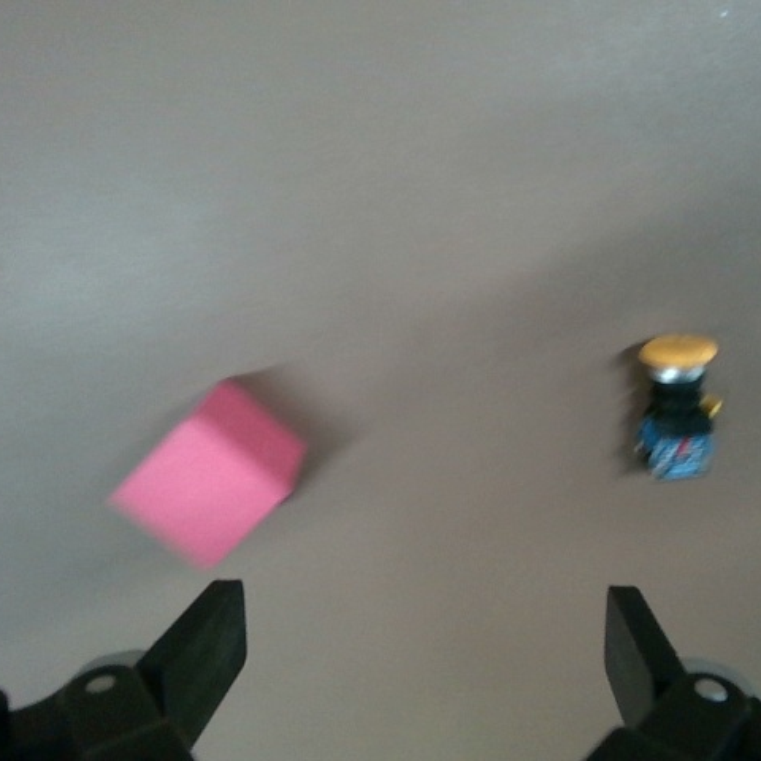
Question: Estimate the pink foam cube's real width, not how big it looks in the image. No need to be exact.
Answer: 8 centimeters.

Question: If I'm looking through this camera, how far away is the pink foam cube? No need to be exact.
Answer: 29 centimeters.

